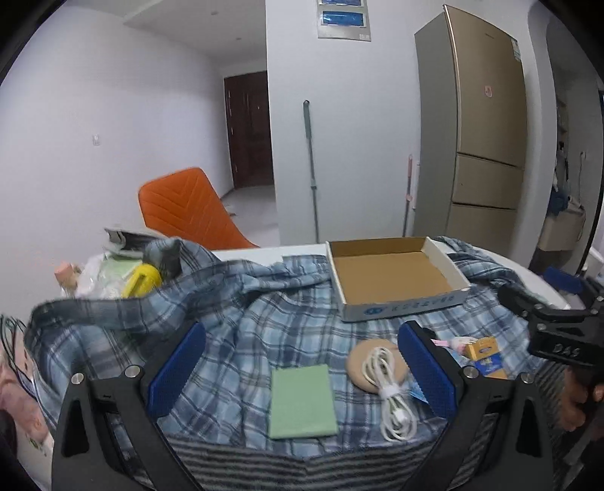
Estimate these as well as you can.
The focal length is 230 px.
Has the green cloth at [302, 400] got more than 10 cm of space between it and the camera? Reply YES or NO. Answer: YES.
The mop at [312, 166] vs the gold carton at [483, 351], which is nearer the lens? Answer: That's the gold carton.
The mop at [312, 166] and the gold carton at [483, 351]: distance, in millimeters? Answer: Close to 1360 mm.
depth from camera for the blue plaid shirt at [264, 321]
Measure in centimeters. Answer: Close to 34.0 cm.
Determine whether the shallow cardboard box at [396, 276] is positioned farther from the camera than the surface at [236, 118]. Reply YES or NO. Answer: NO.
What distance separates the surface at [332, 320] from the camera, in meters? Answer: Somewhere near 0.347 m.
